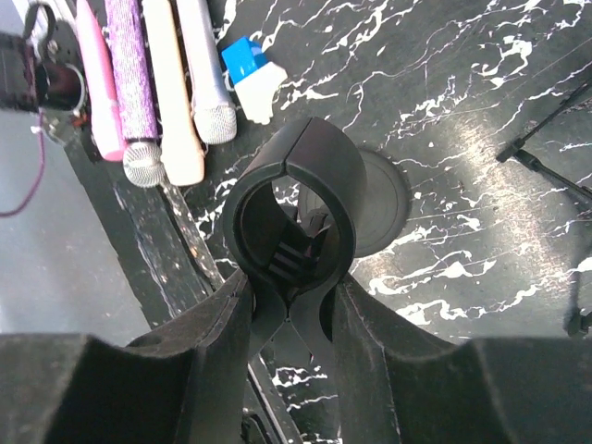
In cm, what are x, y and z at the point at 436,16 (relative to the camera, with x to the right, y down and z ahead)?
(12.6, -18.9, 32.3)

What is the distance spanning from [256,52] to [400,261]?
26.3 cm

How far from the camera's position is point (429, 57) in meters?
0.330

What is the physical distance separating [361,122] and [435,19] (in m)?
0.109

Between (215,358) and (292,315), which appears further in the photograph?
(292,315)

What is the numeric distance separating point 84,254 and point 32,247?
0.440 ft

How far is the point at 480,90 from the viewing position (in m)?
0.318

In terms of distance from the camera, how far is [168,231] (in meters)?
0.489

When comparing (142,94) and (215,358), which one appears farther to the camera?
(142,94)

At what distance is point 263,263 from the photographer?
13.1 cm

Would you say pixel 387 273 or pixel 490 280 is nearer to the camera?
pixel 490 280

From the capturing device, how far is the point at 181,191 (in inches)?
18.34

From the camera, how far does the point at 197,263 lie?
48.4 centimetres

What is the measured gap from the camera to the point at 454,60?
322 millimetres

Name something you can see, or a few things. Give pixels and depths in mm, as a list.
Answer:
- clip [305, 139]: 115 mm

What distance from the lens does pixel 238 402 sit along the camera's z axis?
0.105 m

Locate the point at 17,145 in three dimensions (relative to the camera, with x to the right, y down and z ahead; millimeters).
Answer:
(-463, -133, 594)

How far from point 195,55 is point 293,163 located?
0.351 m
